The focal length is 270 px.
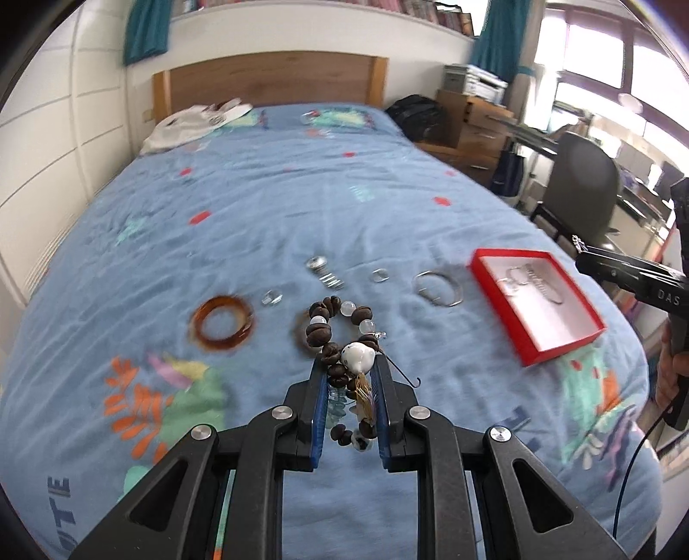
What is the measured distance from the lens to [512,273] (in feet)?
1.37

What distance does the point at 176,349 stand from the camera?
257 millimetres

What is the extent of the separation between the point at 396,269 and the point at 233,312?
0.23 metres

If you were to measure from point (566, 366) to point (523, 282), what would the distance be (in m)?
0.18

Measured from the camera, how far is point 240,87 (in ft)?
3.85

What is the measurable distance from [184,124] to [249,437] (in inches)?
59.56

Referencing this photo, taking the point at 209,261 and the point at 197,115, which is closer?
the point at 209,261

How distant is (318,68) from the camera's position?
4.036 ft

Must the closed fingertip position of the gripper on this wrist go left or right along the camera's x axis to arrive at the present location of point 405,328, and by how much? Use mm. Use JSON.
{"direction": "right", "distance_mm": 66}

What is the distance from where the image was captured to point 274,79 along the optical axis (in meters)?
1.21

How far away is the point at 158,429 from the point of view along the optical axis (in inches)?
7.49

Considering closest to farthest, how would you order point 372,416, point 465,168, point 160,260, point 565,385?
1. point 372,416
2. point 565,385
3. point 160,260
4. point 465,168

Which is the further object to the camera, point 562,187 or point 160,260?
point 562,187

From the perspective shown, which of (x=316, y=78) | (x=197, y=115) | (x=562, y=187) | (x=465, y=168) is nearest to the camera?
(x=562, y=187)

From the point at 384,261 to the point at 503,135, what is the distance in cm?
195.1

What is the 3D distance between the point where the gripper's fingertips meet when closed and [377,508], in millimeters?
159

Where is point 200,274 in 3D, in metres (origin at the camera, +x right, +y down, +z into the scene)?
(-0.217, -0.027, 0.339)

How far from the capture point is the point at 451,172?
85.3 cm

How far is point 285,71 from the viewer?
46.93 inches

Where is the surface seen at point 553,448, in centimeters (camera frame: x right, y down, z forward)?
(24.2, 18.5, 20.4)

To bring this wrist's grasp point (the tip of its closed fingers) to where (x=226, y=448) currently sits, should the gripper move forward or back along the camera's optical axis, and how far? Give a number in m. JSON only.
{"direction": "back", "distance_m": 0.070}

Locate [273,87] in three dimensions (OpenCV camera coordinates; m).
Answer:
(-0.481, -1.296, 1.243)

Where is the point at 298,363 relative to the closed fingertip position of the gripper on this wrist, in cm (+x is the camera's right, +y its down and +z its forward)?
(-5.4, 4.0, 14.1)

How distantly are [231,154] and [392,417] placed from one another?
96.4cm

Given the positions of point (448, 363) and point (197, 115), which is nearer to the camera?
point (448, 363)

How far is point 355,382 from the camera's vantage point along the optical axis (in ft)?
0.33

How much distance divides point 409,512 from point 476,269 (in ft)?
1.16
